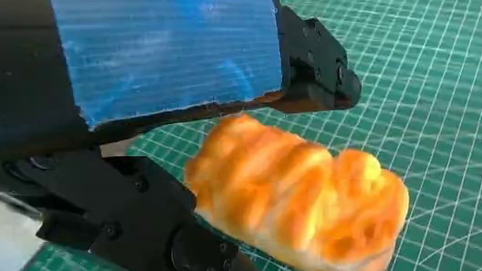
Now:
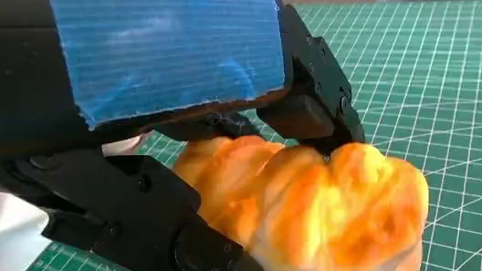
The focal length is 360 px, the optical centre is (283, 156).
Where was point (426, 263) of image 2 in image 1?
[396, 255]
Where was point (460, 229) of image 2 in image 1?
[429, 230]
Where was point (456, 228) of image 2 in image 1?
[426, 229]
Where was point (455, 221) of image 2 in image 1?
[426, 221]
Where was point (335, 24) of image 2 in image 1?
[348, 1]
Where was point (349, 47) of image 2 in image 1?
[358, 32]
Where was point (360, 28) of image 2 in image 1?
[371, 10]
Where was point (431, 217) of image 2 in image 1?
[407, 216]
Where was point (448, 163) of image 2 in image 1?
[430, 168]
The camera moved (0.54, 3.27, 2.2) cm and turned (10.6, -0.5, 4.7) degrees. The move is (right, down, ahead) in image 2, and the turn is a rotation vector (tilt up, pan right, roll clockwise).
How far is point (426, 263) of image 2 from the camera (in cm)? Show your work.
Match in image 1: (396, 255)
Lens distortion: small
Corrected for the turn = (396, 255) rotated by (-10.6, 0.5, -4.7) degrees = (419, 321)
Shift in y = 321 - 263 = 58 px
Pixels from centre = 321 - 156 = 165 px
Depth = (focal length · move down - pixels from centre · move ahead) / shift = (360 · 3.27 - 165 · 2.2) / 58 = (1177.2 - 363) / 58 = 814.2 / 58 = 14.0 cm
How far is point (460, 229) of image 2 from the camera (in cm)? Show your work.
Match in image 1: (429, 230)
Lens distortion: small
Corrected for the turn = (429, 230) rotated by (-10.6, 0.5, -4.7) degrees = (450, 290)
Shift in y = 290 - 229 = 61 px
Pixels from centre = 290 - 156 = 134 px
Depth = (focal length · move down - pixels from centre · move ahead) / shift = (360 · 3.27 - 134 · 2.2) / 61 = (1177.2 - 294.8) / 61 = 882.4 / 61 = 14.5 cm
